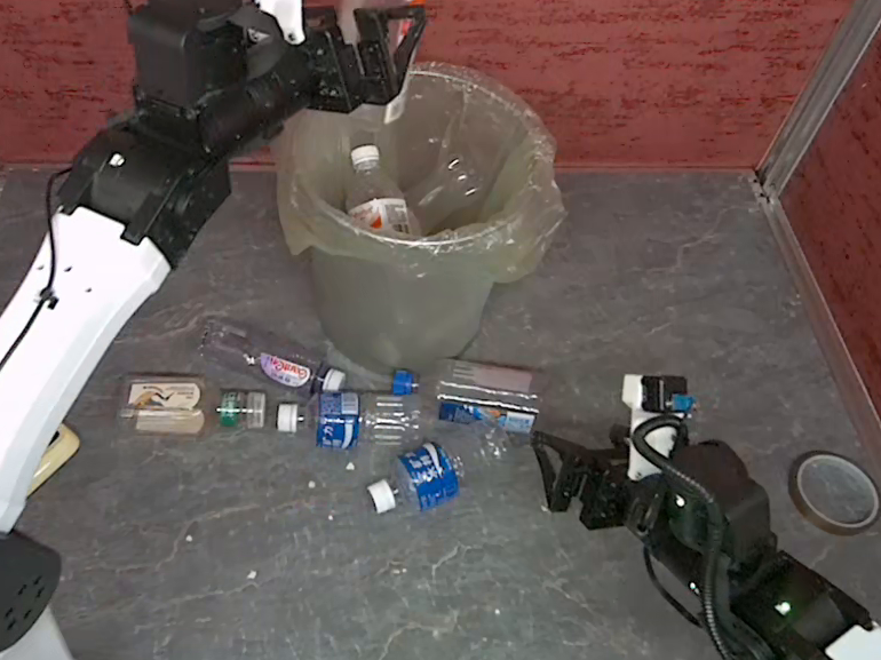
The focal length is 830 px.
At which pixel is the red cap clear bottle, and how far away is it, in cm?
(449, 181), 97.2 cm
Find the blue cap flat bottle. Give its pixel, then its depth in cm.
(505, 395), 99.6 cm
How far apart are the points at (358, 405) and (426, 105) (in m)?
0.35
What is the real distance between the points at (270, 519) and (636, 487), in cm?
39.3
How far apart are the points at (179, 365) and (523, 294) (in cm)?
46.0
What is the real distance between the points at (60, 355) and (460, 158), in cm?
61.2
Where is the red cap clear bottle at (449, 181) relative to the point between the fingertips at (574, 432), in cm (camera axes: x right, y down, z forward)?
-10.7, -26.3, 14.4
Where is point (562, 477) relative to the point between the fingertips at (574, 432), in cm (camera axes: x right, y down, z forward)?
-3.7, 1.9, -9.3
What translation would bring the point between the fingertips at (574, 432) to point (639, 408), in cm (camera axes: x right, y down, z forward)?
2.8, -4.3, -10.0
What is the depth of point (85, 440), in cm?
96.0
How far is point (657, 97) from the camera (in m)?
1.16
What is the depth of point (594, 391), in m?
1.01
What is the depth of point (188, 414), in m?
0.93
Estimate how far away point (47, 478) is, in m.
0.93
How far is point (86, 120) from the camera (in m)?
1.21
